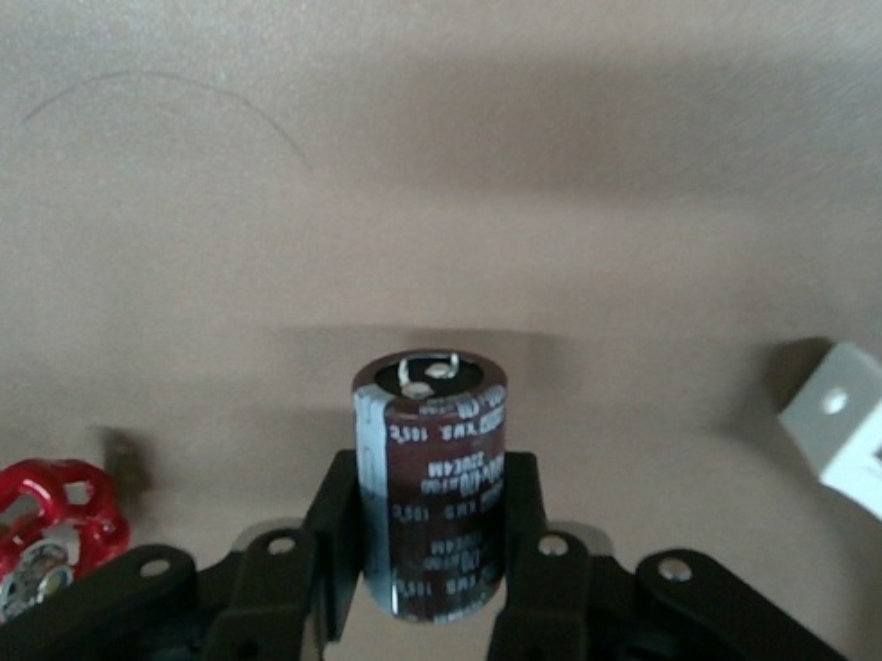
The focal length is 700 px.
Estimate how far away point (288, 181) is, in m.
0.158
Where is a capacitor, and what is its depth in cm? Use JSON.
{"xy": [431, 481], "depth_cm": 12.9}
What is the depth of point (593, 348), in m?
0.168
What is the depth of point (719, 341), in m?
0.167
